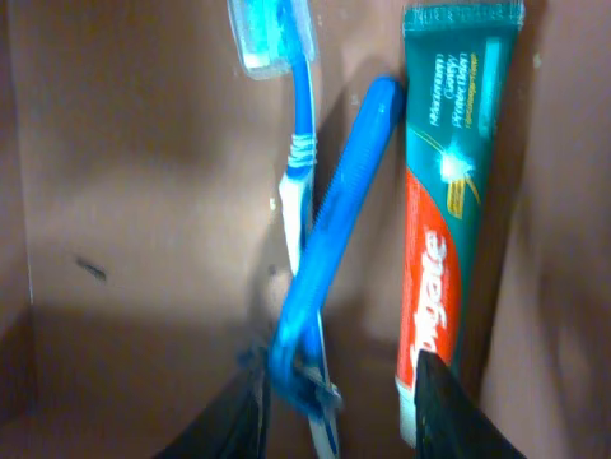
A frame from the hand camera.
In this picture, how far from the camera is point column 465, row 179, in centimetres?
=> 12.4 cm.
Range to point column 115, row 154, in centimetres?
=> 16.2 cm.
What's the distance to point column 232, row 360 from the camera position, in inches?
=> 6.8 in.
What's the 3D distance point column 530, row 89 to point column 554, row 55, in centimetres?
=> 1.2 cm.
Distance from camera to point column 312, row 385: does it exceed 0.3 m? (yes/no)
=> No.
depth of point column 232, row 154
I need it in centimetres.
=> 15.3 cm.
